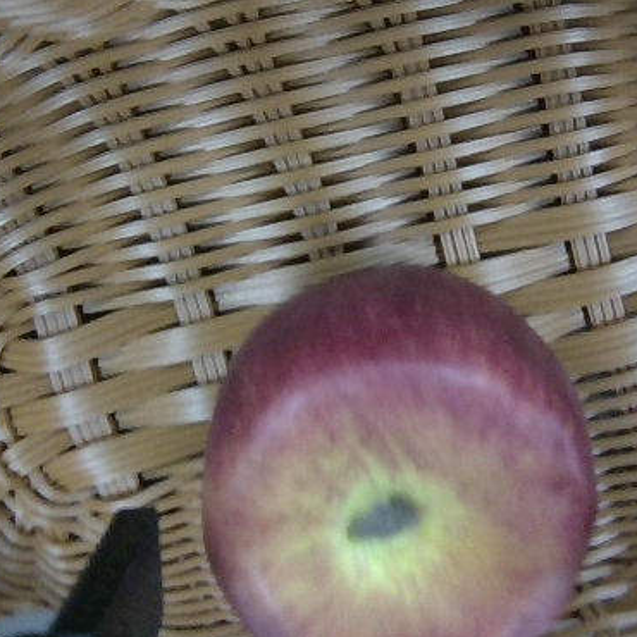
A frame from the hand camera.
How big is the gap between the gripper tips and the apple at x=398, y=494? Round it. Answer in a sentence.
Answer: The distance separating the apple at x=398, y=494 from the fingertips is 3 cm.
